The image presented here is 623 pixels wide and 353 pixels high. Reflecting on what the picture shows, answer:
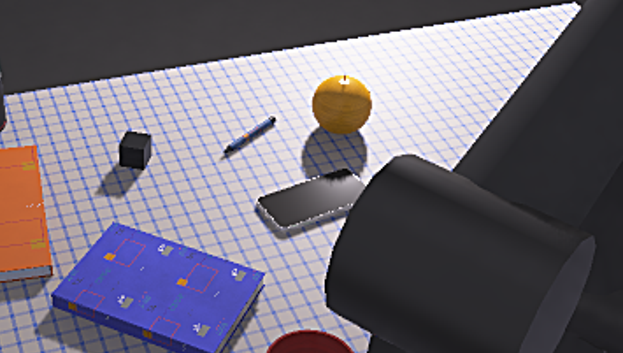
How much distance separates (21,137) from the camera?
4.726ft

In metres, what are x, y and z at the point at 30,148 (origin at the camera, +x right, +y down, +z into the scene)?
(-0.372, -0.037, 1.395)

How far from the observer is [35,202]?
1310 millimetres

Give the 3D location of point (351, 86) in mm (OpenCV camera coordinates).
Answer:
(55, -122, 1456)

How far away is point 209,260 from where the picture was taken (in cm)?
124.9

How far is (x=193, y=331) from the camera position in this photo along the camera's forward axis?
116.1cm

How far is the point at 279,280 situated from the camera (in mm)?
1261

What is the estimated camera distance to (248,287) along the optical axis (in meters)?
1.220

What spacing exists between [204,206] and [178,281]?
0.162 meters

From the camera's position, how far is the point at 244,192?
138.4 cm

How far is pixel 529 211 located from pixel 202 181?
89.2 centimetres

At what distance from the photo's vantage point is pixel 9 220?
1281mm

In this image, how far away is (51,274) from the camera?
123.7cm

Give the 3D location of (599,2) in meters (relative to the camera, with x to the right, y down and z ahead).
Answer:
(0.178, -0.108, 0.667)
